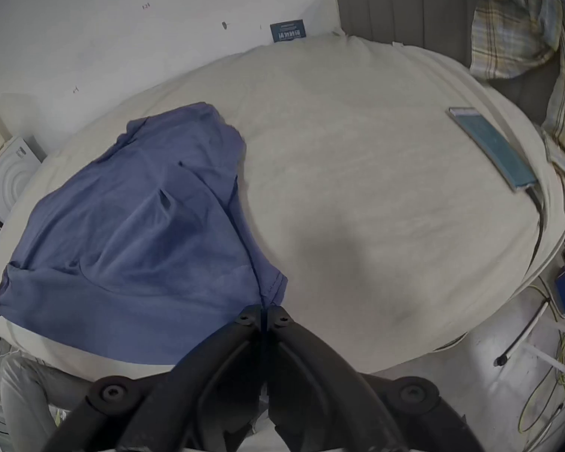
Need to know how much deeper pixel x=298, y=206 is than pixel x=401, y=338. Approximately 6.0 cm.
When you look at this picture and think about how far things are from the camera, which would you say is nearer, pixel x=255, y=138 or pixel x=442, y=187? Pixel x=442, y=187.
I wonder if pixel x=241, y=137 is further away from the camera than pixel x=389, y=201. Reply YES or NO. YES.
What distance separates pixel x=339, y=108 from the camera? Approximately 26.7 cm.
